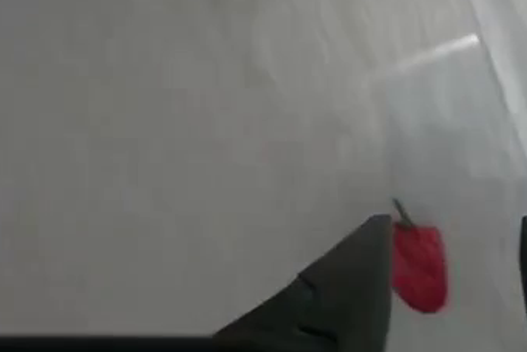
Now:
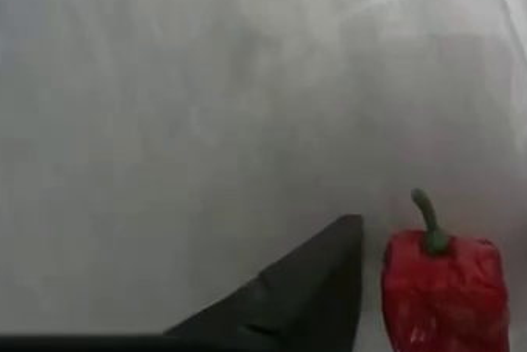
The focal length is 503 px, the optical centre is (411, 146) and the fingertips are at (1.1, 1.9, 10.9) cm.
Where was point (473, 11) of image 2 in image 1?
[468, 80]
